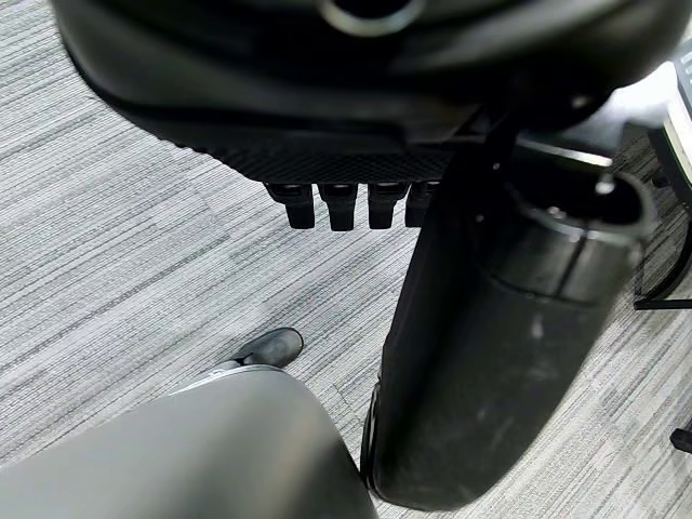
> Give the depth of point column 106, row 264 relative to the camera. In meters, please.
0.531
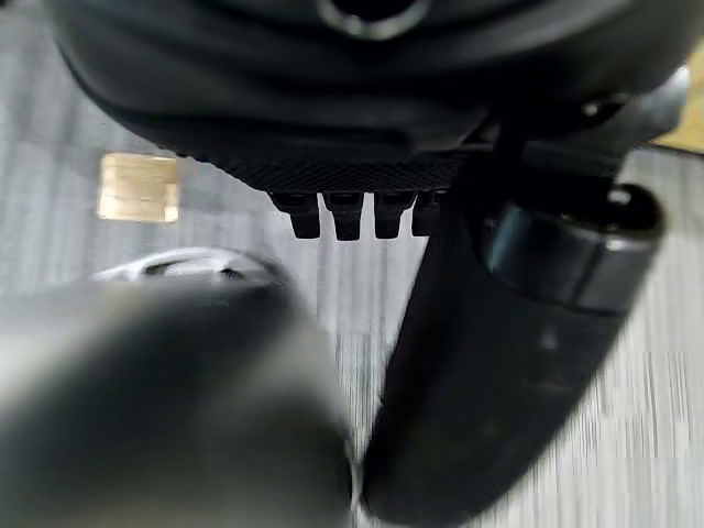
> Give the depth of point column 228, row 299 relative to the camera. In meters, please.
0.152
